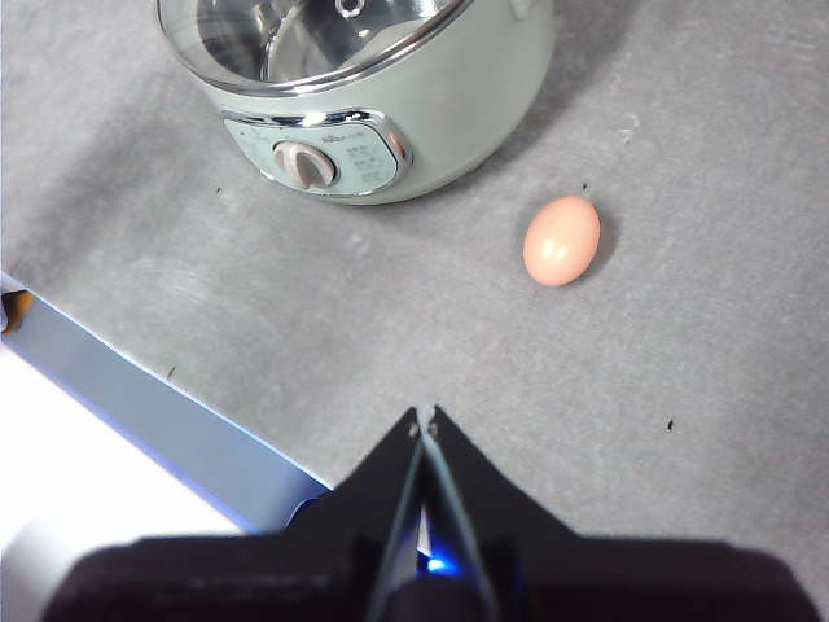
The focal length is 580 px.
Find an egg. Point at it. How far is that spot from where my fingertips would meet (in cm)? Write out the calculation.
Where the fingertips would meet: pixel (424, 421), depth ≈ 13.4 cm
Egg: pixel (562, 233), depth ≈ 35.2 cm
Ahead = object depth - fingertip depth = 35.2 - 13.4 = 21.8 cm
Right of the fingertips ≈ 8.3 cm
Down from the fingertips ≈ -7.1 cm
Distance = √(ahead² + right² + down²) = √(21.8² + 8.3² + (-7.1)²) = 24.4 cm
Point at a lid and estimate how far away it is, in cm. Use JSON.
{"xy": [246, 46], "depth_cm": 43.6}
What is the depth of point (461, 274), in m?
0.403
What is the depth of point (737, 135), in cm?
37.9
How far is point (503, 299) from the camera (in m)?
0.388
